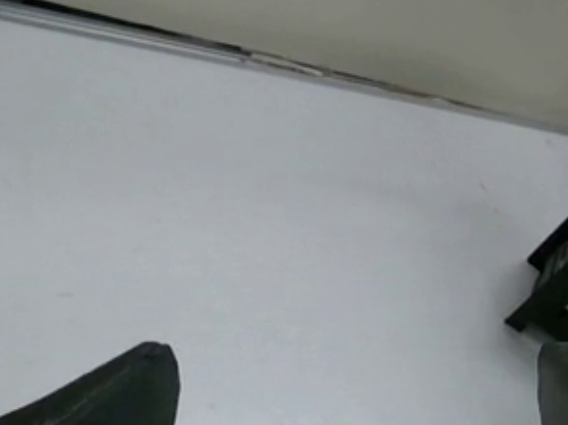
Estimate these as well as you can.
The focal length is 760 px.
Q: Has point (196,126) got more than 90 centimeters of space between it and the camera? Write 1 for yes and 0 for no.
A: 0
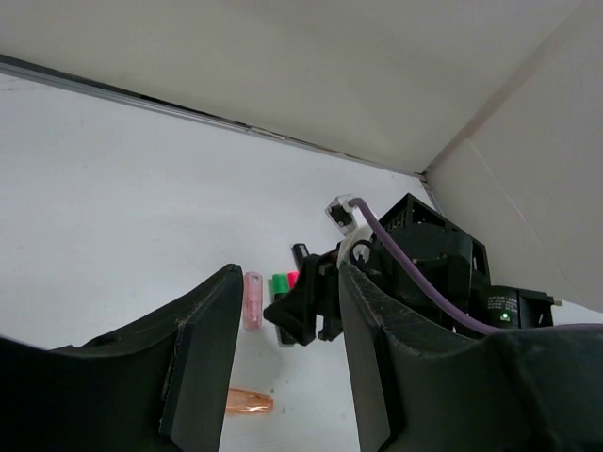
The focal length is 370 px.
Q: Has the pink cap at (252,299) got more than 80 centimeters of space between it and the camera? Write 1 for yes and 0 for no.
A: 0
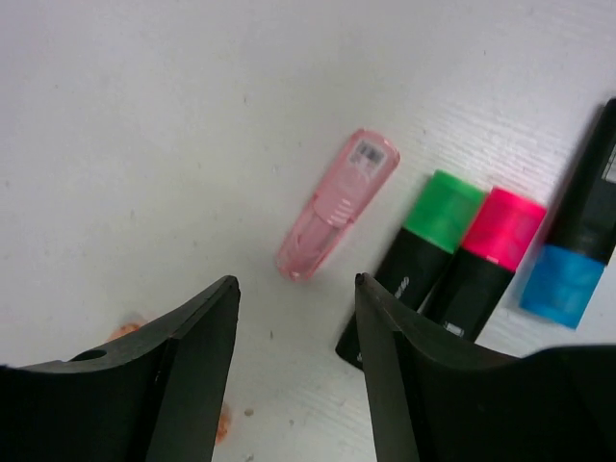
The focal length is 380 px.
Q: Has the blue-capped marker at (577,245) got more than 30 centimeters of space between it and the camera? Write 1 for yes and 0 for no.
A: 0
